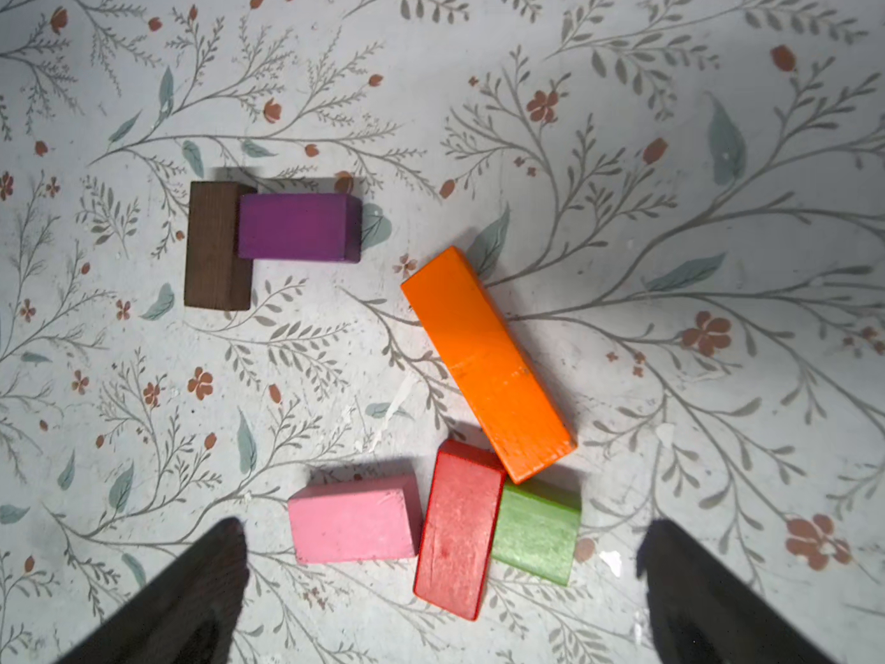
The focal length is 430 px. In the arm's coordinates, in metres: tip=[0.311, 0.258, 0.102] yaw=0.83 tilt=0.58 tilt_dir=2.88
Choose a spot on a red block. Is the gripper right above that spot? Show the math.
Red block: at (467, 485)
Where the gripper would land: (511, 445)
Gap right in the picture ~ -0.018 m
Gap up in the picture ~ -0.017 m
Picture right, in the arm's axes = (cos(yaw), sin(yaw)) = (cos(0.83), sin(0.83)) = (0.675, 0.738)
Picture up, in the arm's axes = (-sin(yaw), cos(yaw)) = (-0.738, 0.675)
Move = gap right * picture right + gap up * picture up = -0.018 * (0.675, 0.738) + (-0.017) * (-0.738, 0.675) = (0.000, -0.025) m
New position = tip + move = (0.311, 0.258) + (0.000, -0.025) = (0.311, 0.233) m
Distance to move = sqrt(0.000**2 + (-0.025)**2) = 0.025 m
Lined up (within 0.02 m)? 0.025 >= 0.02, so no
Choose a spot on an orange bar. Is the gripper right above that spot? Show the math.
Orange bar: at (484, 360)
Where the gripper would land: (511, 445)
Gap right in the picture ~ -0.011 m
Gap up in the picture ~ 0.031 m
Picture right, in the arm's axes = (cos(yaw), sin(yaw)) = (cos(0.83), sin(0.83)) = (0.675, 0.738)
Picture up, in the arm's axes = (-sin(yaw), cos(yaw)) = (-0.738, 0.675)
Move = gap right * picture right + gap up * picture up = -0.011 * (0.675, 0.738) + 0.031 * (-0.738, 0.675) = (-0.030, 0.013) m
New position = tip + move = (0.311, 0.258) + (-0.030, 0.013) = (0.281, 0.271) m
Distance to move = sqrt((-0.030)**2 + 0.013**2) = 0.033 m
Lined up (within 0.02 m)? 0.033 >= 0.02, so no
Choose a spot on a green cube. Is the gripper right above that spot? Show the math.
Green cube: at (539, 508)
Where the gripper would land: (511, 445)
Gap right in the picture ~ 0.012 m
Gap up in the picture ~ -0.022 m
Picture right, in the arm's axes = (cos(yaw), sin(yaw)) = (cos(0.83), sin(0.83)) = (0.675, 0.738)
Picture up, in the arm's axes = (-sin(yaw), cos(yaw)) = (-0.738, 0.675)
Move = gap right * picture right + gap up * picture up = 0.012 * (0.675, 0.738) + (-0.022) * (-0.738, 0.675) = (0.024, -0.006) m
New position = tip + move = (0.311, 0.258) + (0.024, -0.006) = (0.335, 0.252) m
Distance to move = sqrt(0.024**2 + (-0.006)**2) = 0.025 m
Lined up (within 0.02 m)? 0.025 >= 0.02, so no
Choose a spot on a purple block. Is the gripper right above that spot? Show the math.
Purple block: at (292, 227)
Where the gripper would land: (511, 445)
Gap right in the picture ~ -0.102 m
Gap up in the picture ~ 0.086 m
Picture right, in the arm's axes = (cos(yaw), sin(yaw)) = (cos(0.83), sin(0.83)) = (0.675, 0.738)
Picture up, in the arm's axes = (-sin(yaw), cos(yaw)) = (-0.738, 0.675)
Move = gap right * picture right + gap up * picture up = -0.102 * (0.675, 0.738) + 0.086 * (-0.738, 0.675) = (-0.132, -0.017) m
New position = tip + move = (0.311, 0.258) + (-0.132, -0.017) = (0.179, 0.241) m
Distance to move = sqrt((-0.132)**2 + (-0.017)**2) = 0.133 m
Lined up (within 0.02 m)? 0.133 >= 0.02, so no
